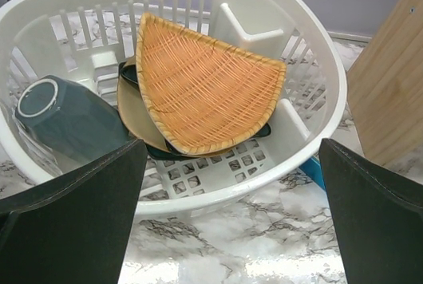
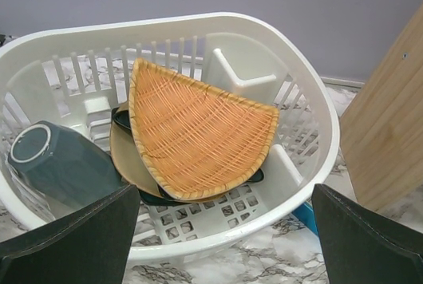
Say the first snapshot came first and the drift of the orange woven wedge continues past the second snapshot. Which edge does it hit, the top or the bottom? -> the bottom
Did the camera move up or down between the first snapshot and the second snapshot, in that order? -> up
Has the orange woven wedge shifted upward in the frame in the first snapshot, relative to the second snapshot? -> yes
